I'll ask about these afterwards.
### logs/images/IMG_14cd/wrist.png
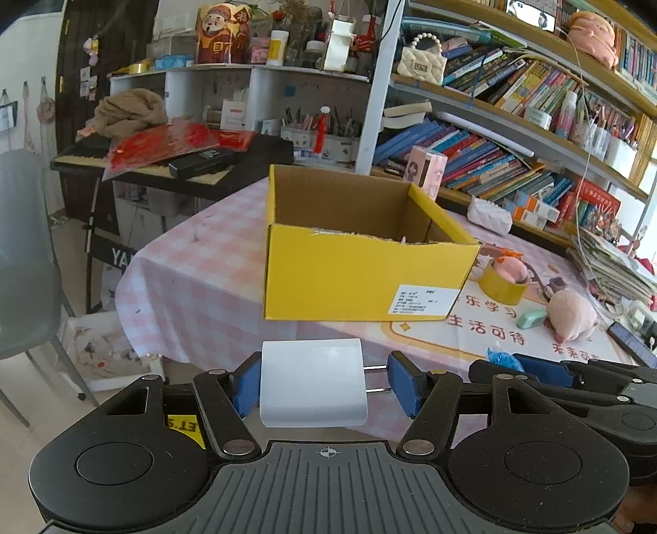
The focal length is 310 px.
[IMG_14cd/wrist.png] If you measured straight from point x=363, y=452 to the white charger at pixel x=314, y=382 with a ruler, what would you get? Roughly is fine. Somewhere around 7 cm.
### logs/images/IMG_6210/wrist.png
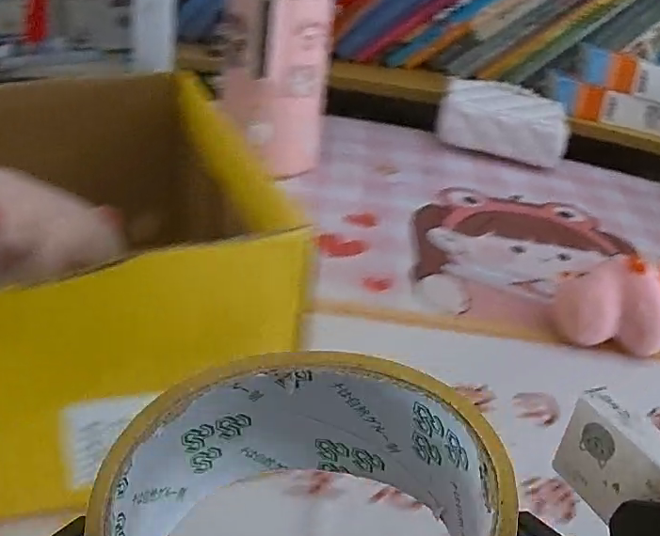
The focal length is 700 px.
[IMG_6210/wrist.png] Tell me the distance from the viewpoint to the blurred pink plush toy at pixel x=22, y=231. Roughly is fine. 33 cm from the camera.
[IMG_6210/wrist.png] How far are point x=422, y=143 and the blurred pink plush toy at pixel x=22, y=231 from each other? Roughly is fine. Just about 43 cm.
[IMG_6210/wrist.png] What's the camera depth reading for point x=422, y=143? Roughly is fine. Close to 67 cm.
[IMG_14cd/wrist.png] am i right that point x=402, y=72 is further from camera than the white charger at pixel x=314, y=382 yes
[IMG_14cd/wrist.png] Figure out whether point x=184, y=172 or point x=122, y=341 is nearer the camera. The closer one is point x=184, y=172.
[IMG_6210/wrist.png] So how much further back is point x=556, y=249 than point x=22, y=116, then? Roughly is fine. Close to 15 cm.
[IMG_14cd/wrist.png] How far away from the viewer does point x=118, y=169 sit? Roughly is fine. Roughly 63 cm.
